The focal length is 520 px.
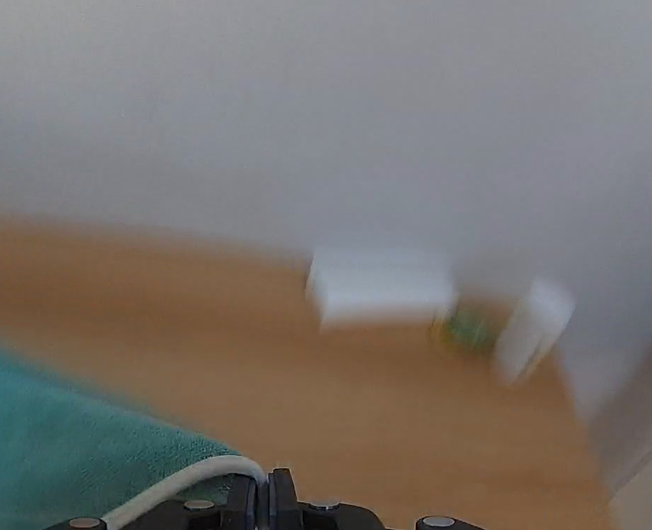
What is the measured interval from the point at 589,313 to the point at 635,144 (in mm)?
177

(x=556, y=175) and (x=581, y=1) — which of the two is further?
(x=556, y=175)

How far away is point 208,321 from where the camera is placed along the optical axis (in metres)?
0.344

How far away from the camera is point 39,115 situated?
1.069 ft

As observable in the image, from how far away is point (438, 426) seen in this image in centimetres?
32.2

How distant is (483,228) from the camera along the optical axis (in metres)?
0.406

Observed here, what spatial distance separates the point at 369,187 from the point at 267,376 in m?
0.157

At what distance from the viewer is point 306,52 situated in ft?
1.050

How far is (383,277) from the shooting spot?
0.411m

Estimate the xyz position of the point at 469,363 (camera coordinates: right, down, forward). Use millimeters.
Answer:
(109, 70, 377)

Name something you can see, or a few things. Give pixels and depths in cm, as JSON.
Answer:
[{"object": "table", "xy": [272, 313], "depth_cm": 36.5}]

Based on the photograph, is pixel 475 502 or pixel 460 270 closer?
pixel 475 502

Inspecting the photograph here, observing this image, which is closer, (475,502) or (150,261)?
(475,502)

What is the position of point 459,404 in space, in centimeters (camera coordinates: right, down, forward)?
(9.3, 9.2, 34.2)

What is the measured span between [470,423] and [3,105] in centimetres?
39.9

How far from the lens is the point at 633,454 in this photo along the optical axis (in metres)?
0.581

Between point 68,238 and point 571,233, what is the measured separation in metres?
0.410

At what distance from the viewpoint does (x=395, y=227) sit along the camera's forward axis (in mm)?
403
